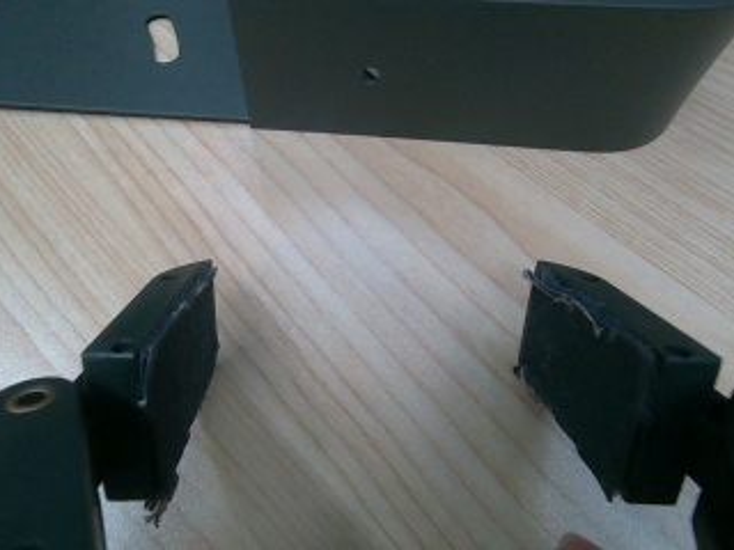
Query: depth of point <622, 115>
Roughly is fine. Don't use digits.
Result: Five inches
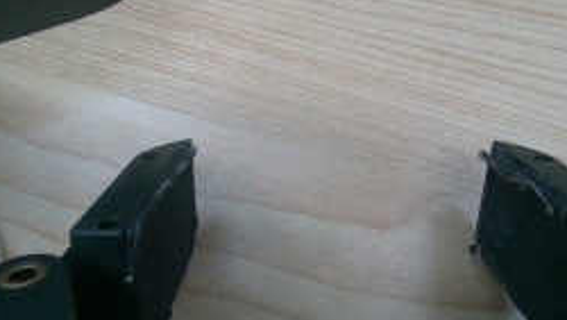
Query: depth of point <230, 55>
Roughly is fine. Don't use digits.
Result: Five inches
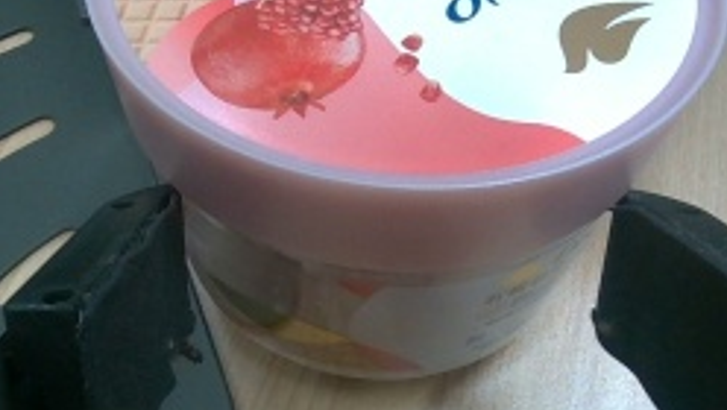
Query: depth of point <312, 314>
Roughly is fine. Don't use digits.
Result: Four inches
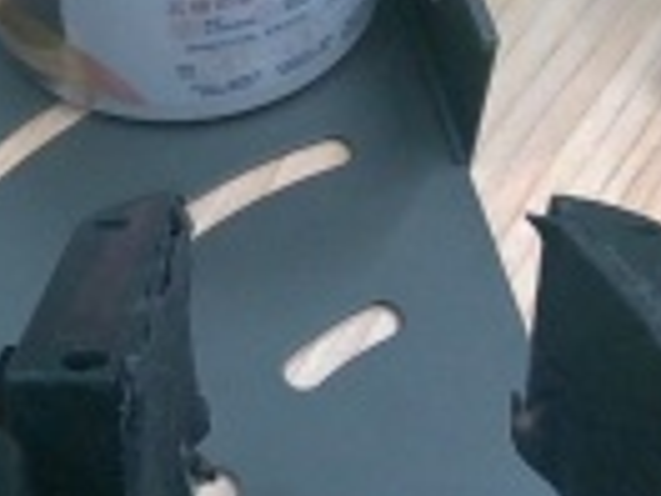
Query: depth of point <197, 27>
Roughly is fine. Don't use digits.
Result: Eight inches
